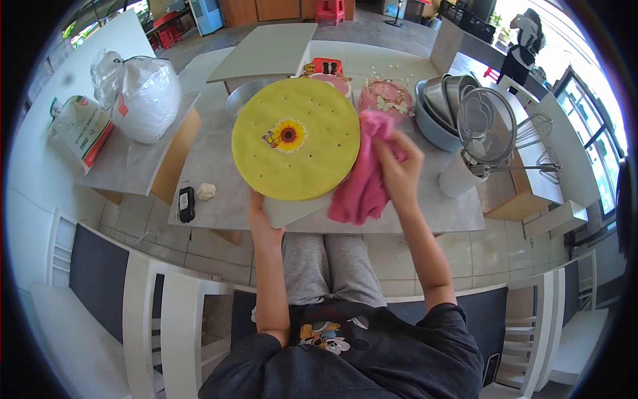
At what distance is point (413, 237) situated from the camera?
0.303 m

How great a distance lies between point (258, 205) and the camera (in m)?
0.331

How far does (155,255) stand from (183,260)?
21.8 cm

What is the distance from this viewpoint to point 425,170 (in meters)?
0.576

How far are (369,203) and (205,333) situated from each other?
0.992 m

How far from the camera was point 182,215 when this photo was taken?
1.590 feet

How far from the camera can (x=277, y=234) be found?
0.343 meters

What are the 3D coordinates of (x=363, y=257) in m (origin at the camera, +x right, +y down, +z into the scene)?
(0.115, 0.132, 0.516)

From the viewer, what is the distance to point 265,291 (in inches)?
13.20

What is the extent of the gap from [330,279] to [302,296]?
107mm

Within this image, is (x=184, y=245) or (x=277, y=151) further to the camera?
(x=184, y=245)

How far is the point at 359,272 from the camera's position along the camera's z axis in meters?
0.501

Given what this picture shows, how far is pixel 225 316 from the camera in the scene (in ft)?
2.736

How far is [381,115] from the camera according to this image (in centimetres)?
25.4

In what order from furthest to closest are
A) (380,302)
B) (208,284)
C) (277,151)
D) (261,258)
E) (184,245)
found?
(184,245) → (380,302) → (208,284) → (261,258) → (277,151)

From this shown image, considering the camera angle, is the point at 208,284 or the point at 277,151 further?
the point at 208,284

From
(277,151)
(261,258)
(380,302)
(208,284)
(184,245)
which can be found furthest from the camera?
(184,245)

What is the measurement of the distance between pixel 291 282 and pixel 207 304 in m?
0.609

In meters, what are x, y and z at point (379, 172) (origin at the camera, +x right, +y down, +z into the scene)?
(0.082, -0.047, 0.272)

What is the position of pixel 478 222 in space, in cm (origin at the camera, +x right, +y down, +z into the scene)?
(51.9, 5.4, 51.7)

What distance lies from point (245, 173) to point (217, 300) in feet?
2.758

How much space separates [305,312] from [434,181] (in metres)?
0.518

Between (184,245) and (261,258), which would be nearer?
(261,258)
